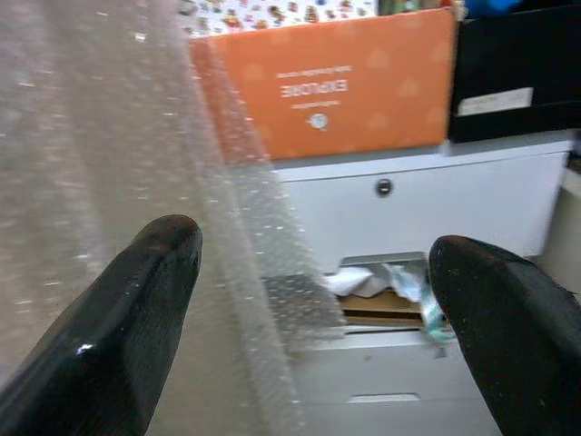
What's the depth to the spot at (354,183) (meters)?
0.452 m
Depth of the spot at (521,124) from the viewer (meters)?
0.402 m
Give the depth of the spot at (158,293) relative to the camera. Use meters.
0.070 m
